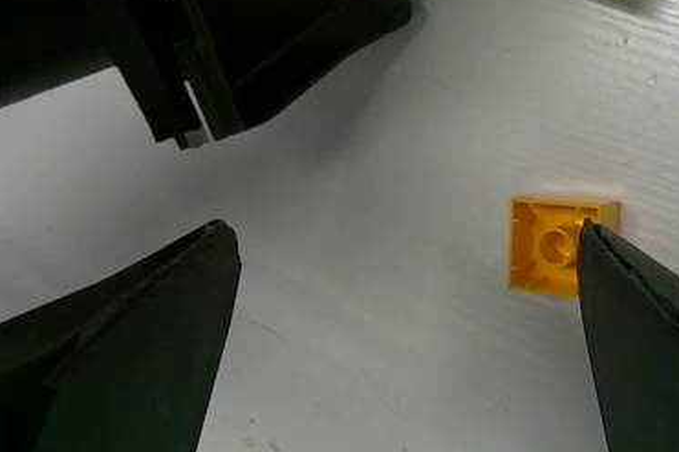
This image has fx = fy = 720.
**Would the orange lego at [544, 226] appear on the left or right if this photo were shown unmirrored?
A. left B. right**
B.

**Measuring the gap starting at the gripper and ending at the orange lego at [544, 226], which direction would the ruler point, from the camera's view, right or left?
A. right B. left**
A.

